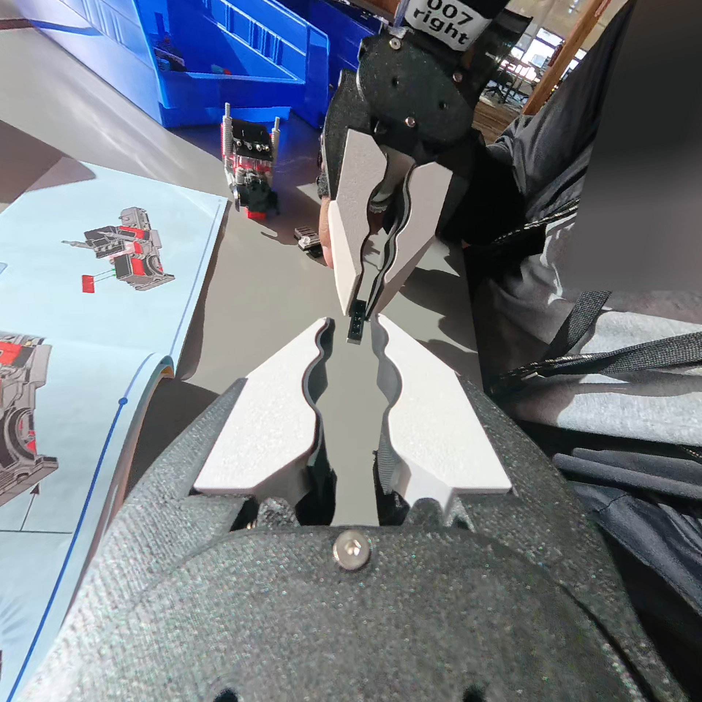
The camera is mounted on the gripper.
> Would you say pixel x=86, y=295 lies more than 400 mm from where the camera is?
Nope
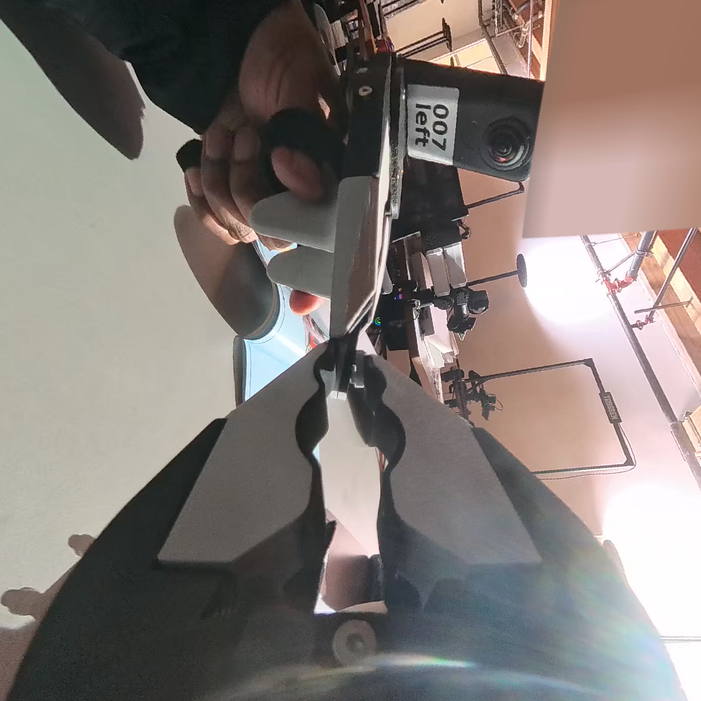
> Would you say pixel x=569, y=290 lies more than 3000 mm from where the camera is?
Yep
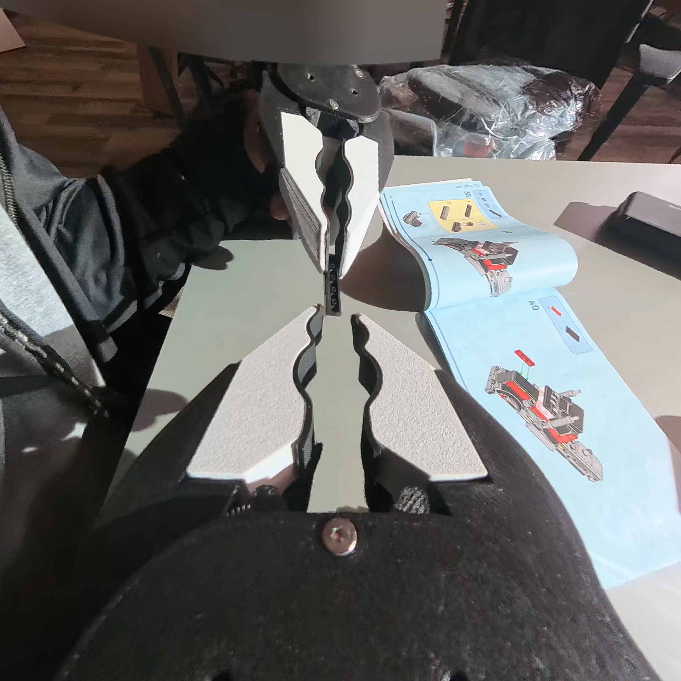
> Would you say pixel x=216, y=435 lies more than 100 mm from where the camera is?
Nope
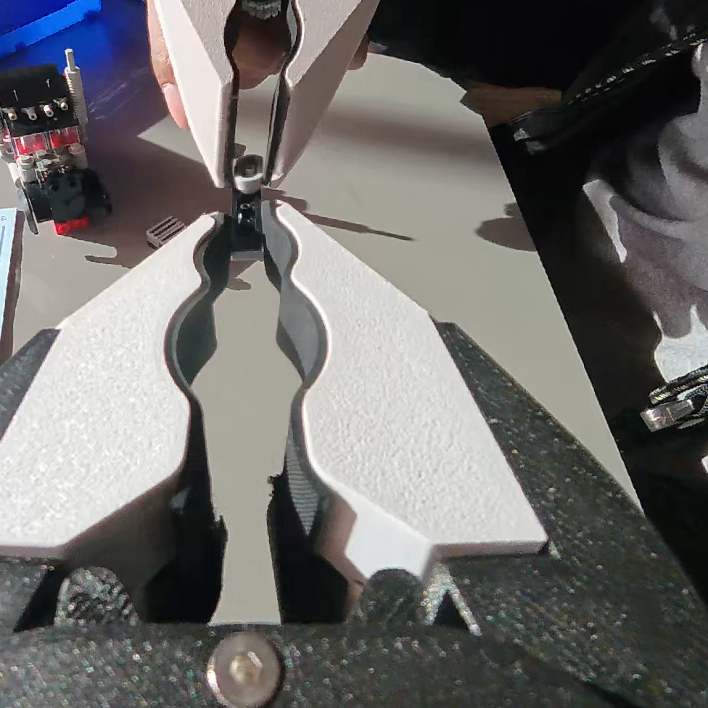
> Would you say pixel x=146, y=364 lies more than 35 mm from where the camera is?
Yep
